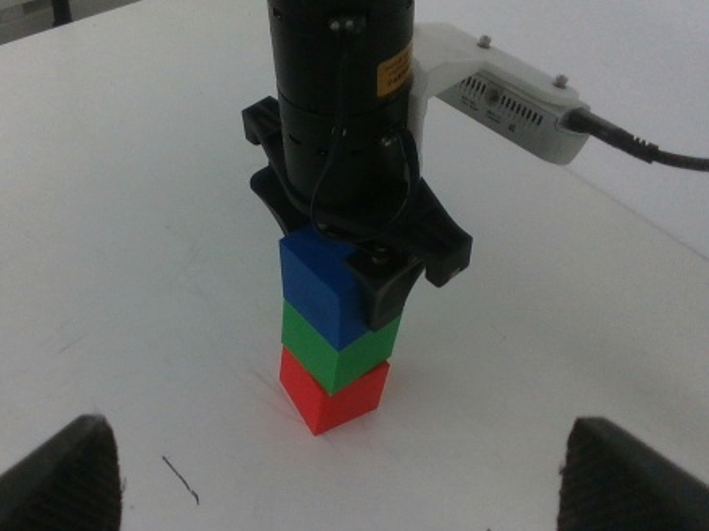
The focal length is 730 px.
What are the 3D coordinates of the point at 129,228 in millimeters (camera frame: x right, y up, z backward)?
(-178, 30, -570)

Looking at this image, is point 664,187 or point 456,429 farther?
point 664,187

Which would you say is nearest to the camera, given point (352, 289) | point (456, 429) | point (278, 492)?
point (352, 289)

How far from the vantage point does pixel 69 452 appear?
9.6 cm

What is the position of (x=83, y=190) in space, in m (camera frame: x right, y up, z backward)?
(-0.223, 0.062, -0.591)

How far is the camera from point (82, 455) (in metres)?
0.096

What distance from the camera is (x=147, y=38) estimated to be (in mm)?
764

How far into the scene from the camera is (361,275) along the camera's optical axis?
34.9 cm

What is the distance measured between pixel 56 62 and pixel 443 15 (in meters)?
0.384

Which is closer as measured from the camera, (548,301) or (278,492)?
(278,492)

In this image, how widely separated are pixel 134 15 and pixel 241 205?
32.2cm

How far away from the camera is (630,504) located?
0.100m

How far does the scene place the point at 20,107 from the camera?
0.653 m

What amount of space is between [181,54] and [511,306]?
426 mm

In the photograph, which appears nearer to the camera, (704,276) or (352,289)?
(352,289)

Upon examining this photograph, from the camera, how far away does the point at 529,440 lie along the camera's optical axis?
497mm

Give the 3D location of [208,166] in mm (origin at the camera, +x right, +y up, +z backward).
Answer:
(-127, 87, -637)

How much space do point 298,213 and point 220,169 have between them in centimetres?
28.4

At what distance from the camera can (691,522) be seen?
8.7cm

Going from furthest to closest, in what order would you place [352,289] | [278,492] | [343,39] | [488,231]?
[488,231] → [278,492] → [352,289] → [343,39]

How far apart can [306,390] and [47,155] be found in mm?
329

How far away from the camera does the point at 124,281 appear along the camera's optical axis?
1.747 ft

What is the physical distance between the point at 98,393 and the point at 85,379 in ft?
0.049
